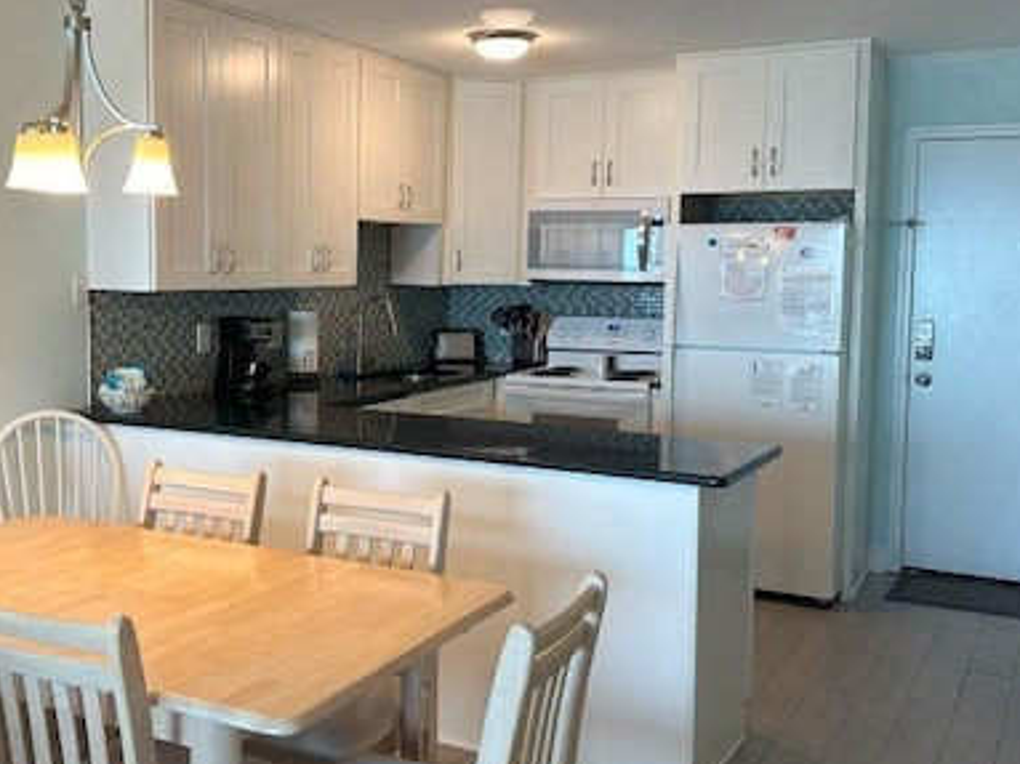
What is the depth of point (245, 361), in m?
4.598
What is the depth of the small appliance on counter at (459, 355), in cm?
597.3
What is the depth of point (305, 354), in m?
5.008
